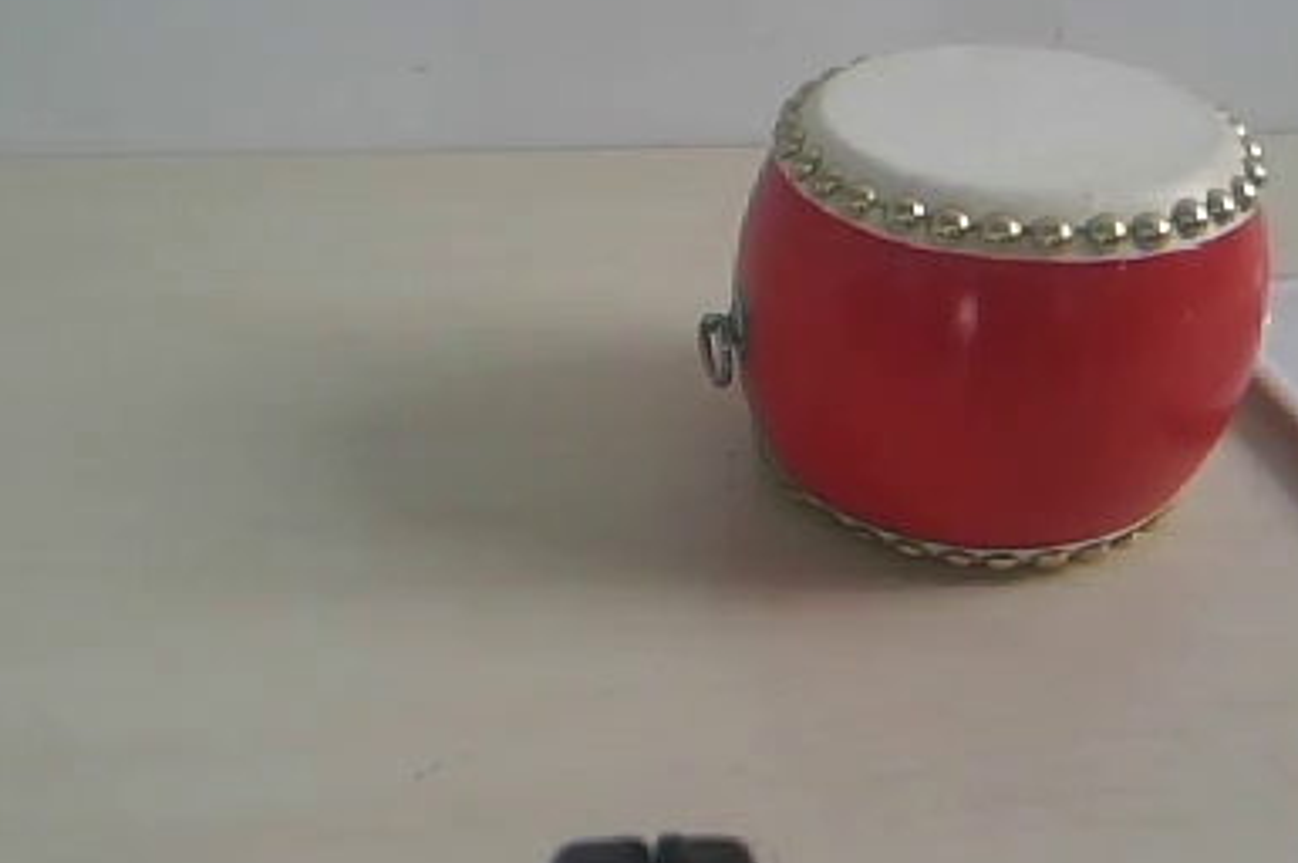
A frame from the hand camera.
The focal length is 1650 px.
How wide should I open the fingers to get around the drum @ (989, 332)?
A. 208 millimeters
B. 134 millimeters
B.
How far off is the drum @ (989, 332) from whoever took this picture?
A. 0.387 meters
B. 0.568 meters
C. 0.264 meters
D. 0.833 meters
A.
